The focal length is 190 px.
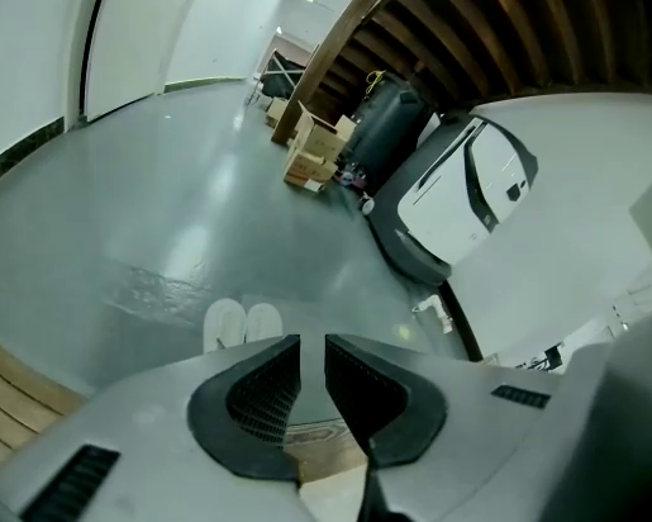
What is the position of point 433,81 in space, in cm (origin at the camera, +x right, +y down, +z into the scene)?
(110.4, -172.6, 129.6)

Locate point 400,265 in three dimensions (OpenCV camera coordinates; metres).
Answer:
(0.457, 0.031, 1.145)

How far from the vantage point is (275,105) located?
5.398ft

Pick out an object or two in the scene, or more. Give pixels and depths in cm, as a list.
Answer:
- white machine (461,193): 90.8 cm
- slippers (243,323): 51.5 cm

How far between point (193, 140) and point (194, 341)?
3.902ft

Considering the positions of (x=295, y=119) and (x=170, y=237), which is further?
(x=295, y=119)

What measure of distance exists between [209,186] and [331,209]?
77.5cm

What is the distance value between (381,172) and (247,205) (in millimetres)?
1422

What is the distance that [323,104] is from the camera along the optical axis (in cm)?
214.0

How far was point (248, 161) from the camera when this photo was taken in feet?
3.59

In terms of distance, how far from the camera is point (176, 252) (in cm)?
51.3

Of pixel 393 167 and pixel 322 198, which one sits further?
pixel 393 167

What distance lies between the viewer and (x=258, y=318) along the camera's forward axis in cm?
55.5

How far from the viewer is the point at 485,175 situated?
81.3cm

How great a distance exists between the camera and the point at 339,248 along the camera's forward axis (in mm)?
1042

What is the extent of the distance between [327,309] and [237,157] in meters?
1.07

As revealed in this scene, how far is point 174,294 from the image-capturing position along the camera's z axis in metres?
0.45

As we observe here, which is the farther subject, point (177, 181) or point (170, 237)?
point (177, 181)
